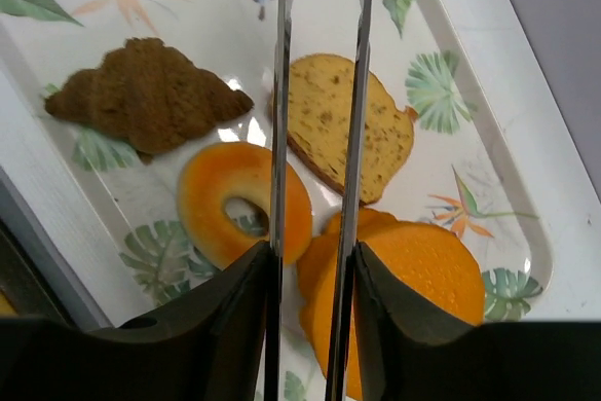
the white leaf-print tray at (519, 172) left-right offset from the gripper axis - 17.4 cm to the right
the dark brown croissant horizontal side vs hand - left
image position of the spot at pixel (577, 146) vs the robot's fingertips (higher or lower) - higher
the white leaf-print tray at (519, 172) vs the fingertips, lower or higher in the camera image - higher
